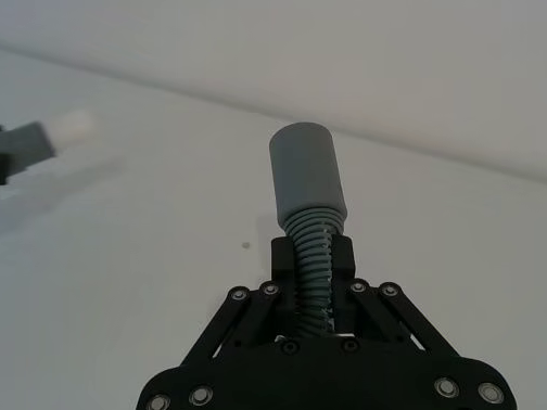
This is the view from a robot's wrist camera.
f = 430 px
(1) From the camera's point of view, is the surface at 127,375 or the surface at 389,254 farther away? Return JSON.
Solution: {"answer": "surface at 389,254"}
(2) Compute the depth difference, the surface at 405,71 minus the surface at 279,319. In centimetres, please. Roughly is fine. Return JSON.
Solution: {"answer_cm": 22}
(3) Can you tell how far the surface at 496,343 is from the camera in centimetres? Roughly is fine. Return JSON.
Solution: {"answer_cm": 26}
(4) What depth does the camera see the surface at 417,74 at in centimetres? Roughly is fine. Return JSON.
Solution: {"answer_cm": 37}
(5) distance from camera to the surface at 341,95 in centimetres? Roughly is fine. Return JSON.
Solution: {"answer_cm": 41}
